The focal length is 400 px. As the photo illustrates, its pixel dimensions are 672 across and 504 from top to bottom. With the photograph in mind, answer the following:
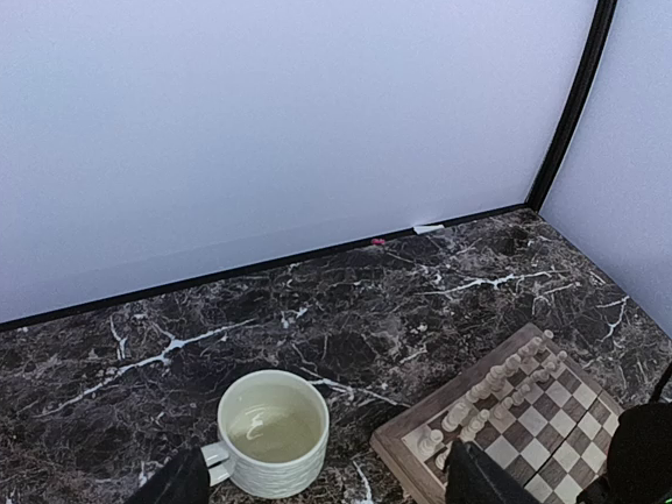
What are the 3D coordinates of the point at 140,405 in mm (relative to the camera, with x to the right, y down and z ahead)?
(-205, 163, 366)

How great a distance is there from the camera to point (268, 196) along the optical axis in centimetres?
52.3

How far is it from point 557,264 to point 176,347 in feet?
2.119

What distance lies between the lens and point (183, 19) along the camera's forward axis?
332 mm

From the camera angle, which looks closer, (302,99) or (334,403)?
(334,403)

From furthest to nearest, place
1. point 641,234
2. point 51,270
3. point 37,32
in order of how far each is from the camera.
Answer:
point 641,234 → point 51,270 → point 37,32

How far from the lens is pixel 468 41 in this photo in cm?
51.2

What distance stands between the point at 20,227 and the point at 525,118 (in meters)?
0.830

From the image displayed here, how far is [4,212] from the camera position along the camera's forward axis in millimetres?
344

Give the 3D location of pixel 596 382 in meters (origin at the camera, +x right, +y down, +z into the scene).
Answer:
(0.347, 0.170, 0.432)

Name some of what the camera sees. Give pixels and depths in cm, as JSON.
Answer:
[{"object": "cream chessmen", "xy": [503, 383], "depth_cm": 41.5}, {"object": "cream mug", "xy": [264, 476], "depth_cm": 28.0}]

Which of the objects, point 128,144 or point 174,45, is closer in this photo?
point 174,45

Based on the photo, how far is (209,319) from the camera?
0.472 metres

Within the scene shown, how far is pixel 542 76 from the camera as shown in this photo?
62.9cm

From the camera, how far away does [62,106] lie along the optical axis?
32.1 centimetres

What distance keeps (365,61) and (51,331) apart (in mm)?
524

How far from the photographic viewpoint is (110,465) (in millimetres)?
308

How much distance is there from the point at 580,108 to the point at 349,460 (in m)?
0.793
